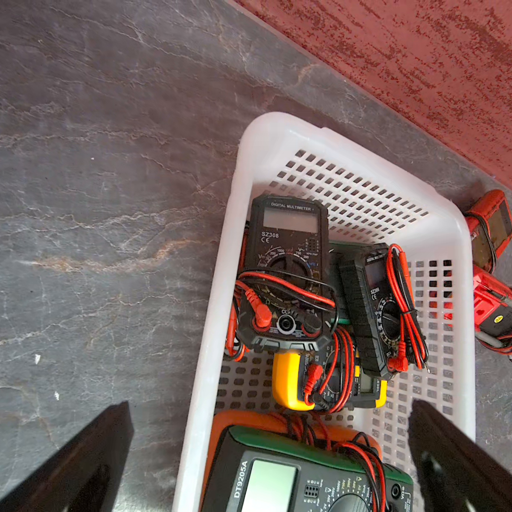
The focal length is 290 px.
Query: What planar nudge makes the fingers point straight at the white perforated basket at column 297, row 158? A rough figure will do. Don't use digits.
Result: right one inch; up two inches
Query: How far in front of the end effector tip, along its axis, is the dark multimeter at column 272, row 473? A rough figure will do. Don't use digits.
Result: two inches
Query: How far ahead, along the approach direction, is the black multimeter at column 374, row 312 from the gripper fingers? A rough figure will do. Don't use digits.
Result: six inches
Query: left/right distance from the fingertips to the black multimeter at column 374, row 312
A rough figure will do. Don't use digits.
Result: right four inches
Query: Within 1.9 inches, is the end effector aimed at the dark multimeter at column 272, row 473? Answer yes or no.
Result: no
